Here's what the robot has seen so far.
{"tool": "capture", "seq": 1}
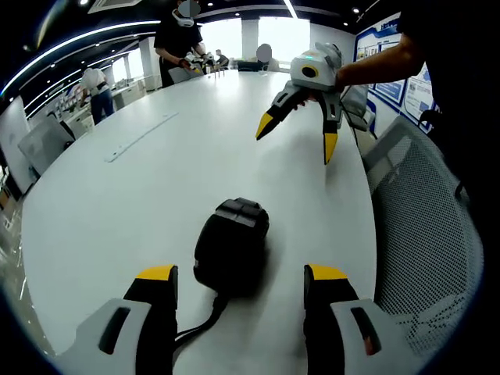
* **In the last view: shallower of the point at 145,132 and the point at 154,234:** the point at 154,234
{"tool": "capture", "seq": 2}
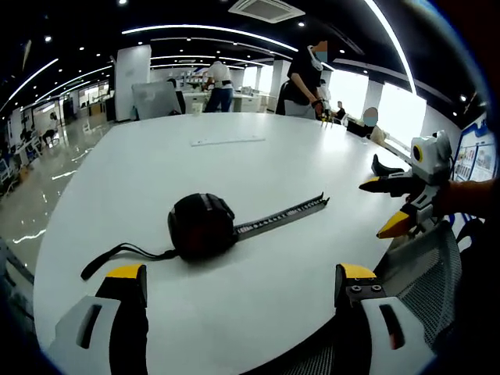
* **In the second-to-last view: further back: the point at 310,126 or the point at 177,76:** the point at 177,76
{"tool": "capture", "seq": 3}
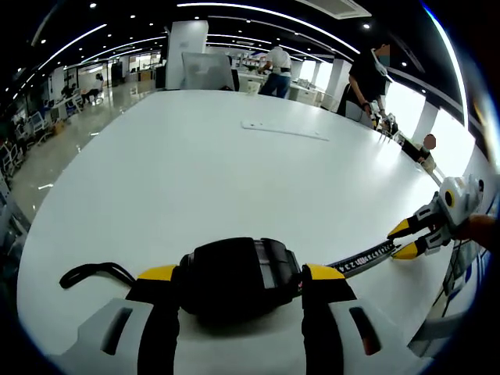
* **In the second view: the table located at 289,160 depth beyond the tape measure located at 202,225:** 35.8 cm
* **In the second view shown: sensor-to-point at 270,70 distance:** 505.8 cm
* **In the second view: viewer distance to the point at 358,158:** 72.8 cm
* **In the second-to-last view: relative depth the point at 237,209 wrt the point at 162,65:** -390.1 cm
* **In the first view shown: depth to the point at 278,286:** 16.2 cm
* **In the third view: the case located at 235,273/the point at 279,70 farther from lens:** the point at 279,70
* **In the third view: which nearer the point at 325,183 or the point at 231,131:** the point at 325,183
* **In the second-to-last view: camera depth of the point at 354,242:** 26.5 cm
